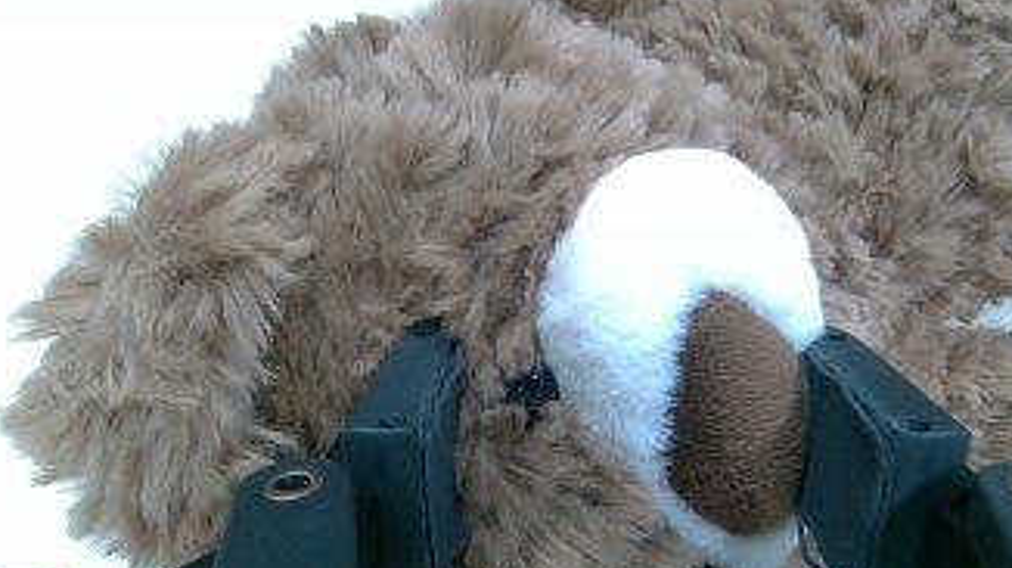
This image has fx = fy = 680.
Prompt: What does the short-piled brown nose seen at (x=737, y=417) measure across?
Response: Approximately 0.7 inches

Prompt: Need to know how long the short-piled brown nose seen at (x=737, y=417) is before moving on.
Response: Approximately 1.2 inches

Prompt: What's the range from the camera to the white muzzle seen at (x=675, y=330)?
Response: Approximately 3.7 inches

